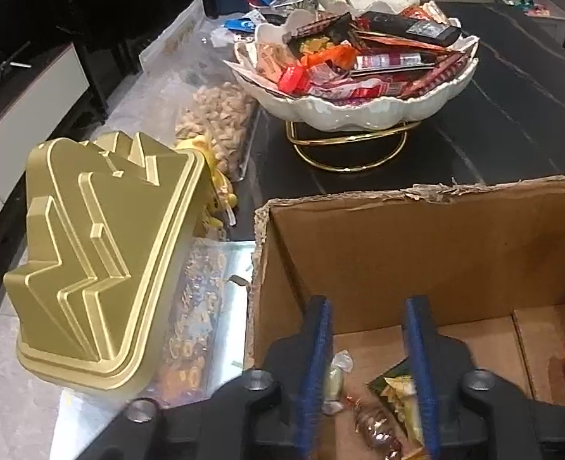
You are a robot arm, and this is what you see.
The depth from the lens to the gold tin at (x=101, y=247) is 9 in.
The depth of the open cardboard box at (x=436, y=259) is 8 in.
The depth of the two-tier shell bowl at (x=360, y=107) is 13 in.
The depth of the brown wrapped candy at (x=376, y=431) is 9 in.
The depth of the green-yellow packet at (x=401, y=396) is 9 in.
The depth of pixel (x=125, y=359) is 8 in.
